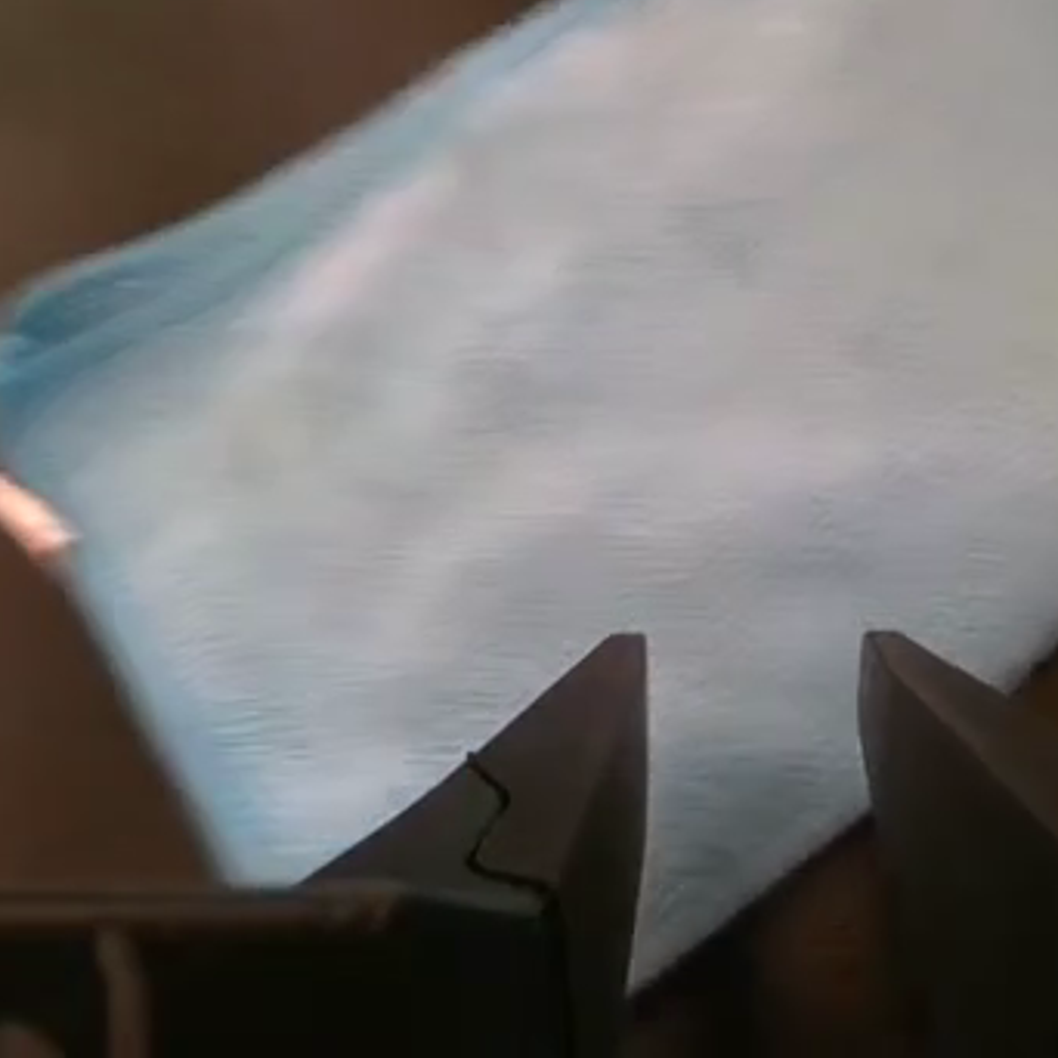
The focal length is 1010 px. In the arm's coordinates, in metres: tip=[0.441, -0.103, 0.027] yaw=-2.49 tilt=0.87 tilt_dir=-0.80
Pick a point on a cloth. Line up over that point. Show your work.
Cloth: pixel (787, 313)
Where the gripper would land: (771, 749)
Error right in the image ≈ 0.006 m
Error up in the image ≈ 0.067 m
Image right, in the arm's axes = (cos(yaw), sin(yaw)) = (cos(-2.49), sin(-2.49)) = (-0.795, -0.606)
Image up, in the arm's axes = (-sin(yaw), cos(yaw)) = (0.606, -0.795)
Move = error right · image right + error up · image up = 0.006 · (-0.795, -0.606) + 0.067 · (0.606, -0.795) = (0.036, -0.057) m
New position = tip + move = (0.441, -0.103) + (0.036, -0.057) = (0.477, -0.160) m
Distance to move = √(0.036² + (-0.057)²) = 0.067 m
Lined up already (within 0.02 m)? 0.067 ≥ 0.02, so no
